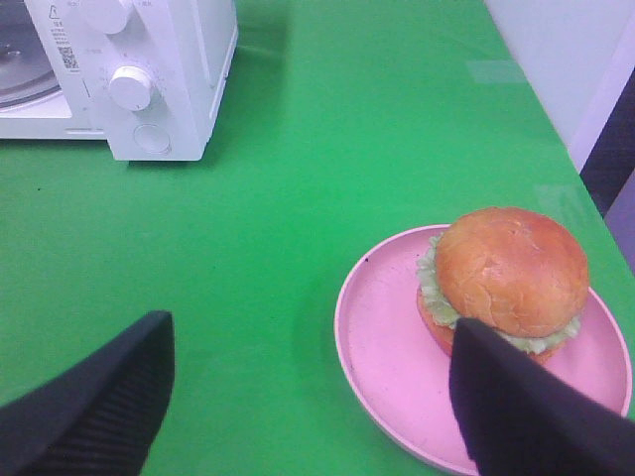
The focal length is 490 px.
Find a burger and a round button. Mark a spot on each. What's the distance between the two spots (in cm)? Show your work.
Burger: at (508, 268), depth ≈ 31.9 cm
Round button: at (151, 138), depth ≈ 49.6 cm
Offset across the image ≈ 30.8 cm
Depth offset = 49.6 - 31.9 = 17.7 cm
Total distance = √(offset across the image² + depth offset²) = √(30.8² + 17.7²) = 35.5 cm
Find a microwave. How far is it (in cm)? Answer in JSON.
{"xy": [129, 73], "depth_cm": 43.4}
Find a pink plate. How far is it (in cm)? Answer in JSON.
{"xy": [395, 366], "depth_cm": 37.3}
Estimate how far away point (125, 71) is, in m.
0.435
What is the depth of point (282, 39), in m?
0.727
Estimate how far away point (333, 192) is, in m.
0.506
